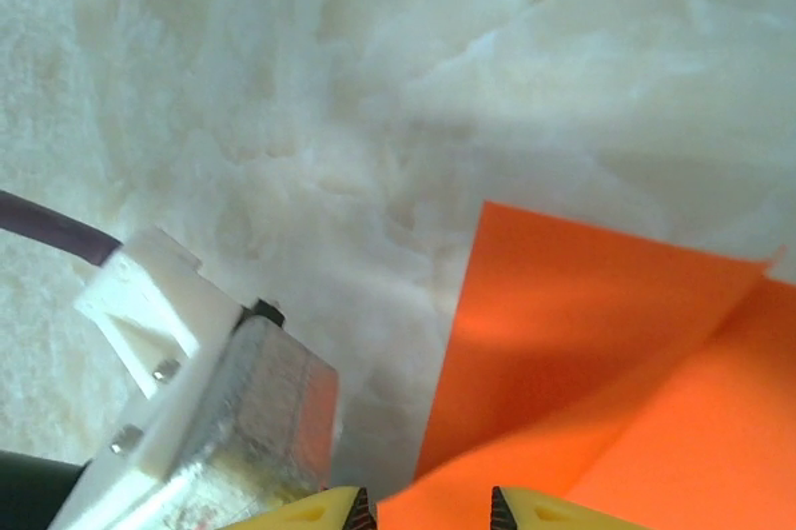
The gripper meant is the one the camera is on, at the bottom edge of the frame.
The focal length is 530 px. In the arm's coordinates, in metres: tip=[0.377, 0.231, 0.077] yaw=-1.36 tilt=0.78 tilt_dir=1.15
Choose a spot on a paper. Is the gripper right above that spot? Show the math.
Paper: pixel (601, 347)
Spot straight below the gripper: (576, 438)
Offset right in the picture ≈ 0.007 m
Offset up in the picture ≈ 0.025 m
Picture right, in the arm's axes = (cos(yaw), sin(yaw)) = (cos(-1.36), sin(-1.36)) = (0.209, -0.978)
Picture up, in the arm's axes = (-sin(yaw), cos(yaw)) = (0.978, 0.209)
Move = offset right × picture right + offset up × picture up = 0.007 × (0.209, -0.978) + 0.025 × (0.978, 0.209) = (0.026, -0.002) m
Goal = tip + move = (0.377, 0.231) + (0.026, -0.002) = (0.403, 0.229) m
Distance to move = √(0.026² + (-0.002)²) = 0.026 m
Lined up (within 0.02 m)? 0.026 ≥ 0.02, so no
